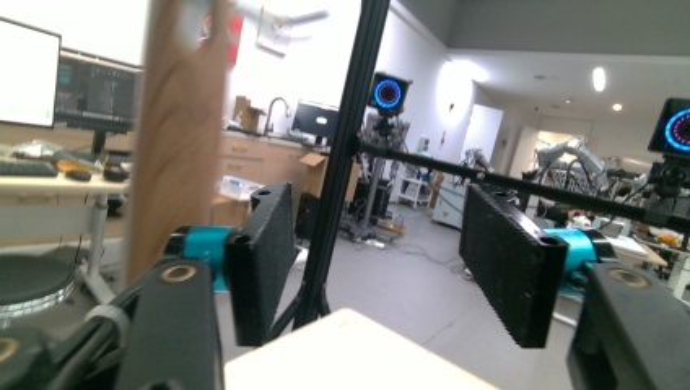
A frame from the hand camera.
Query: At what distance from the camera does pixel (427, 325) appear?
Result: 221 cm.
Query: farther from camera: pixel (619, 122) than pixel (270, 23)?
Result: Yes.
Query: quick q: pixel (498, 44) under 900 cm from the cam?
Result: Yes.
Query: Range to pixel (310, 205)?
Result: 322 cm.
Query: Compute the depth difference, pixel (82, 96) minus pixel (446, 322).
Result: -81 cm.
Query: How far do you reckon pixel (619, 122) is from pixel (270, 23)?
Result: 512 cm.
